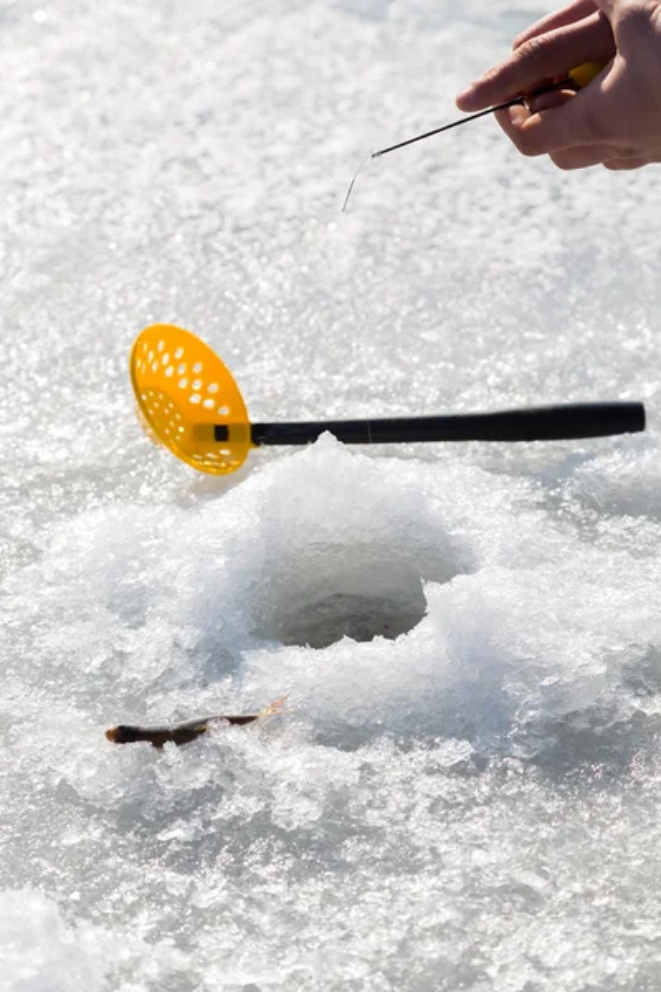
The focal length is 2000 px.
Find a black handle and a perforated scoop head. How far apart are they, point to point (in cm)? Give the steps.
Black handle: pixel (463, 427), depth ≈ 151.6 cm
Perforated scoop head: pixel (189, 399), depth ≈ 159.6 cm
Gap across the image ≈ 21.5 cm
Depth gap = 159.6 − 151.6 = 8.0 cm
Distance = √(gap across the image² + depth gap²) = √(21.5² + 8.0²) = 22.9 cm
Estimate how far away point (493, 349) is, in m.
1.733
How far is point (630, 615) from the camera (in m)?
1.398
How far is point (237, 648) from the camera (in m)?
1.406
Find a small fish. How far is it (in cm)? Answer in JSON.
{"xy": [187, 728], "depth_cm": 132.6}
